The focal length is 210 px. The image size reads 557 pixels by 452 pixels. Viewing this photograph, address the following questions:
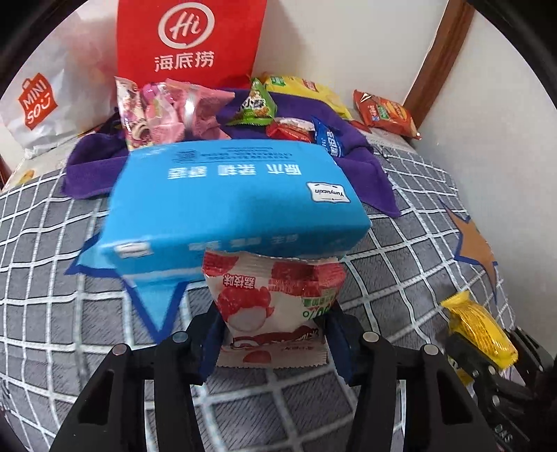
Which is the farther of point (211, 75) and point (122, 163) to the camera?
point (211, 75)

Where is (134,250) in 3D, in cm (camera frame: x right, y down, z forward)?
(-6.7, 0.4, 8.7)

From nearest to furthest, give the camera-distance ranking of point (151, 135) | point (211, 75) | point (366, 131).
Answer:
point (151, 135) → point (211, 75) → point (366, 131)

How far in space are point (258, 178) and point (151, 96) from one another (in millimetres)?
204

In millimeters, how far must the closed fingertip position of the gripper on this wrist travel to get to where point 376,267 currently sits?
97

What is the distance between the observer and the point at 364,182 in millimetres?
201

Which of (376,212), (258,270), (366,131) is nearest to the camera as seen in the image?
(258,270)

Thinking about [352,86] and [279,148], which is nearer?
[279,148]

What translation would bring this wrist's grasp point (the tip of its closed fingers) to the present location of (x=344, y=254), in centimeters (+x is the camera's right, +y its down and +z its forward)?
(5.0, -2.6, 1.7)

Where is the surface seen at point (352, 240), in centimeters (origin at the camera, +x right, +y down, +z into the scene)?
(4.9, -0.1, 12.9)

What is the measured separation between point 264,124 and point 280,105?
0.356 feet

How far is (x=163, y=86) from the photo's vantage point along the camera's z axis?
179mm

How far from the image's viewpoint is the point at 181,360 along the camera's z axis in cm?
6.5

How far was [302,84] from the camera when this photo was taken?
328 millimetres

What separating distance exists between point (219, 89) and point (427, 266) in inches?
14.71

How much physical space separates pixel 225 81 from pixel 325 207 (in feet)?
0.964

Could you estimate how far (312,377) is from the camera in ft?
0.369

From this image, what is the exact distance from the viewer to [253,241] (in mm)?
105

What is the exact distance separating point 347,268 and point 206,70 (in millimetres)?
336

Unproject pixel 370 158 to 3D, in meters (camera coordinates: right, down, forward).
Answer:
(0.107, -0.093, 0.208)

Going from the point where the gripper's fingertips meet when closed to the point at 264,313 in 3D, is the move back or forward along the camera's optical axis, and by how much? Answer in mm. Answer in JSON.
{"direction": "back", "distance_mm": 46}

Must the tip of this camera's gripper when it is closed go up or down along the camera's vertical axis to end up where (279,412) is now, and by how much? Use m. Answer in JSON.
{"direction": "down", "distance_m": 0.063}

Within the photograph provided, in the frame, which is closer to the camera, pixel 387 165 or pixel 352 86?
pixel 387 165

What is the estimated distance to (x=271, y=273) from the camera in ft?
0.276

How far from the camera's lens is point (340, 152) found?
8.96 inches

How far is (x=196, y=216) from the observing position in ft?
0.319

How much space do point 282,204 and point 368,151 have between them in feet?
0.569
